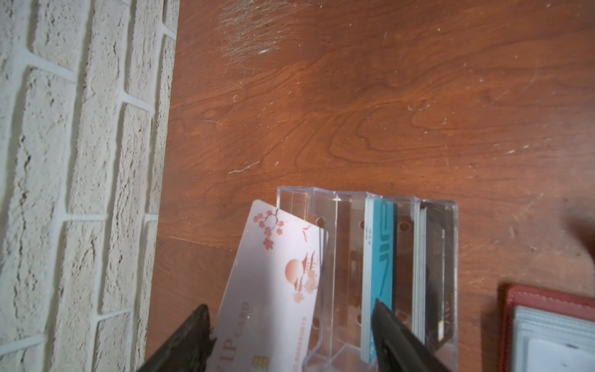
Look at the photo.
What's the range from the camera to the spot at column 501, row 135, in mm? No need to be exact. Reply in plain English.
The camera is 153 millimetres from the spot at column 501, row 135.
In this photo, does the blossom card at column 273, row 283 lie less than 50 millimetres from the point the shot was taken from? Write 1 for yes and 0 for no.
0
Ranking the spot at column 171, row 30 and the spot at column 229, row 164 by distance from the camera, which comes out farther? Reply in plain English.
The spot at column 171, row 30 is further away.
Depth of the spot at column 158, row 58 from the viewer, in mm? No need to be exact. Reply in plain English.
About 361 millimetres.
How do the spot at column 322, row 70 and the spot at column 96, row 49 compare, which is closer to the camera? Reply in plain English.
the spot at column 322, row 70
At what distance from the camera does the spot at column 508, row 215 appear, in mm? No need to be exact. Reply in plain English.
Somewhere near 148 millimetres.
Quick check: how far is the blossom card at column 273, row 283 from the spot at column 96, row 49, in mm? No need to be exact. Reply in plain English.
397 millimetres or so.
The spot at column 171, row 30 and the spot at column 501, row 135: distance, in mm? No need to be exact. Reply in plain English.
About 498 millimetres.
